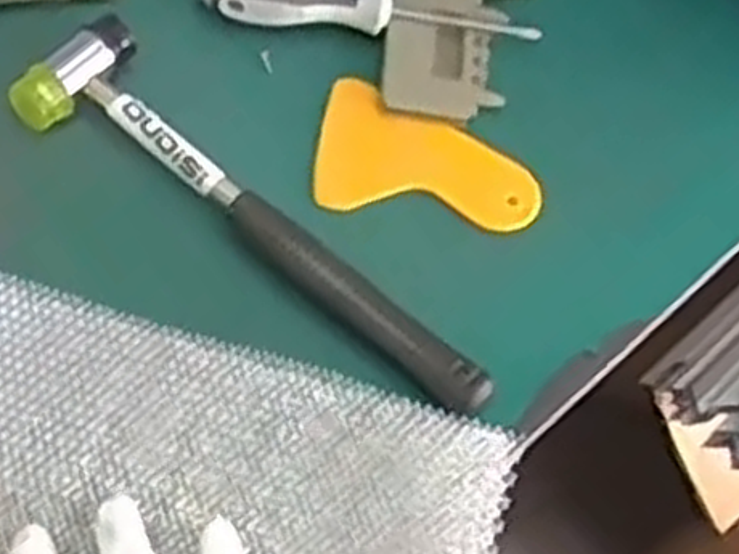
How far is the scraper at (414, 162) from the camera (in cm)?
54.4
